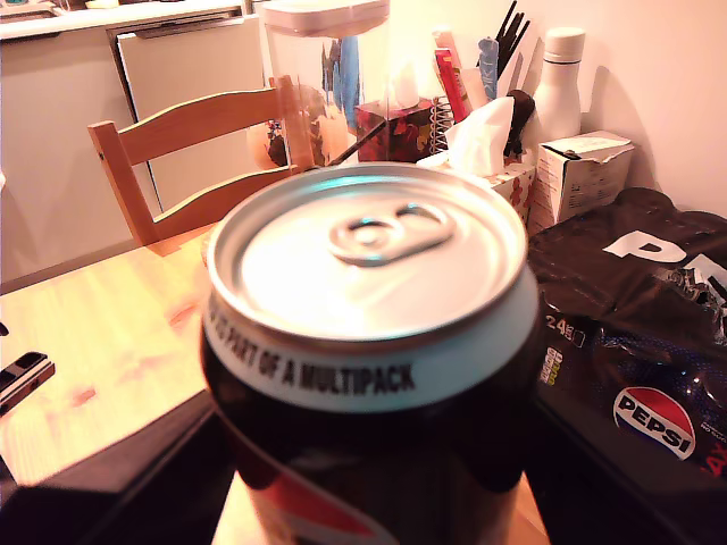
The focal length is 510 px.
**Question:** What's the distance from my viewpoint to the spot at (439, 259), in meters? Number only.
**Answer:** 0.08

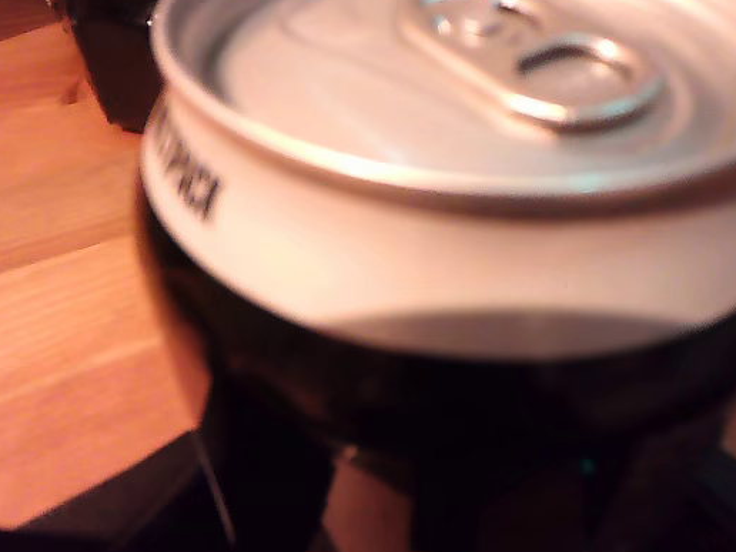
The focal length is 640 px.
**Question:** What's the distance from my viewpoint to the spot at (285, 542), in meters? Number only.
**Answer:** 0.05

